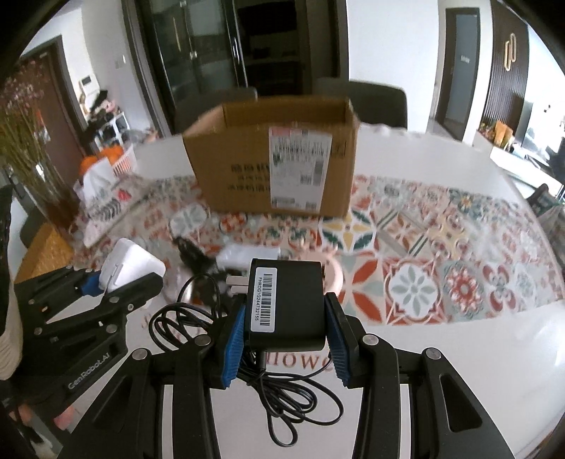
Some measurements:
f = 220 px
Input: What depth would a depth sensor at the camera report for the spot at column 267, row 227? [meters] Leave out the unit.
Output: 0.339
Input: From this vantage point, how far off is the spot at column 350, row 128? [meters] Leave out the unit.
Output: 0.213
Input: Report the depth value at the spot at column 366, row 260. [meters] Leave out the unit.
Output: 0.286
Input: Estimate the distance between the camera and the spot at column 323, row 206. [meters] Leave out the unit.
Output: 0.316
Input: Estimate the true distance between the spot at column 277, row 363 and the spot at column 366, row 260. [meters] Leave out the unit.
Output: 0.177
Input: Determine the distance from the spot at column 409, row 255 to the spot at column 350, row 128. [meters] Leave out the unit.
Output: 0.195
